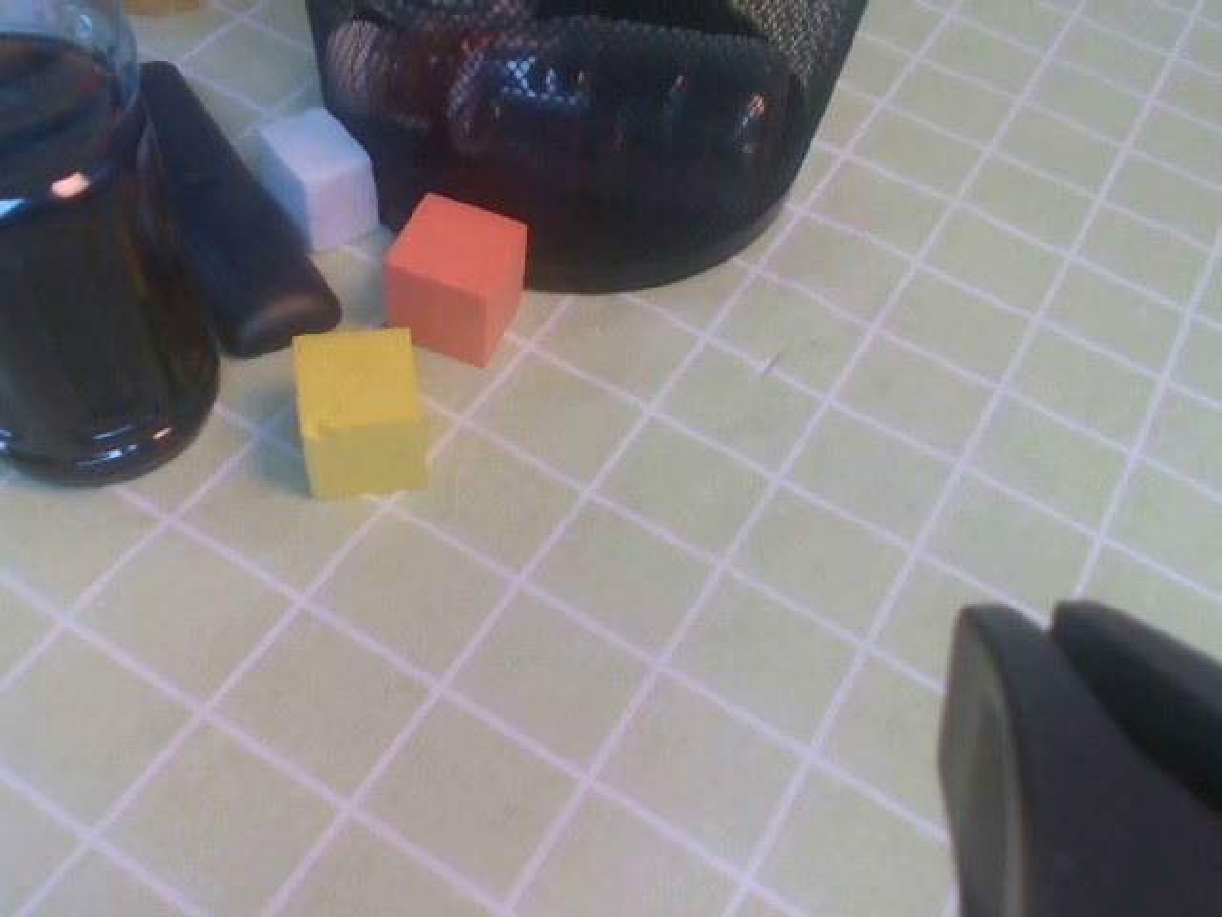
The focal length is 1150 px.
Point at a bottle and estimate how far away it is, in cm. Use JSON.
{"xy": [107, 352], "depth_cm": 31.6}
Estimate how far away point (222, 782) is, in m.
0.308
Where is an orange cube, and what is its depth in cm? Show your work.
Location: (455, 262)
Edge pixels: (428, 348), (477, 210)
Span in the image = √((477 − 428)² + (348 − 210)²) = 146 px
Physical span ≈ 4.9 cm
Depth = focal length × physical span / span in the image = 1150 × 4.9 / 146 = 38.6 cm
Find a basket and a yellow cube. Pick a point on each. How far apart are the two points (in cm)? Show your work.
Basket: at (638, 128), depth ≈ 39.1 cm
Yellow cube: at (358, 396), depth ≈ 34.0 cm
Offset in the image plane ≈ 12.6 cm
Depth offset = 39.1 − 34.0 = 5.1 cm
Straight-line distance = √(offset in the image plane² + depth offset²) = √(12.6² + 5.1²) = 13.6 cm
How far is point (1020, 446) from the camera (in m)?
0.399
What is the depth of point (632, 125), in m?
0.391
